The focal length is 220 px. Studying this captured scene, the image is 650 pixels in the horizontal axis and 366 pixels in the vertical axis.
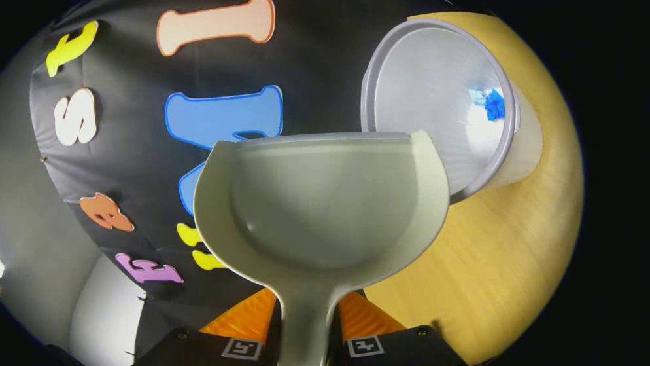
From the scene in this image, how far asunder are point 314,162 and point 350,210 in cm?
5.9

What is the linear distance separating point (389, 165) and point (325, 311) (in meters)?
0.145

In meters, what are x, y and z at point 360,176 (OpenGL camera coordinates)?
(0.032, 0.007, -0.184)

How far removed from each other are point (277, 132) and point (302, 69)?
0.208 m

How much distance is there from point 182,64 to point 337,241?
2.162 feet

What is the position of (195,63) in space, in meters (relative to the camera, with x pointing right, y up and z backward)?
(-0.356, 0.397, -0.414)

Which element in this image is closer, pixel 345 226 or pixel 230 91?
pixel 345 226

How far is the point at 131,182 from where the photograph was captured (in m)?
0.521

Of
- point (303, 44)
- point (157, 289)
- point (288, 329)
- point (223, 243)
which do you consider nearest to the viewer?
point (288, 329)

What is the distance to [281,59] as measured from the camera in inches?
17.91

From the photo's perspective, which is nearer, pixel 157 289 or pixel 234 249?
pixel 234 249

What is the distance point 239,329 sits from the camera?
0.251 feet

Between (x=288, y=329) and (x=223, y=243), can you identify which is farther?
(x=223, y=243)

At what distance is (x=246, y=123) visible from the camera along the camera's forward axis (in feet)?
1.680

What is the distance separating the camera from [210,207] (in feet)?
0.536

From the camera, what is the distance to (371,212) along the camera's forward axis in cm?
17.4

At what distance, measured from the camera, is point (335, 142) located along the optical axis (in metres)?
0.193

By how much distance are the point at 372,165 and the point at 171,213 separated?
2.409 feet

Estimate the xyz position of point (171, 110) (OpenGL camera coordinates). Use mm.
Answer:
(-448, 253, -461)

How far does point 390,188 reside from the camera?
0.178m

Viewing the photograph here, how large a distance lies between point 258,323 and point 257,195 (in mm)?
128

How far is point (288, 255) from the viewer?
16.4cm

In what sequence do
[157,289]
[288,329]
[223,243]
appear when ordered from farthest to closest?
[157,289]
[223,243]
[288,329]
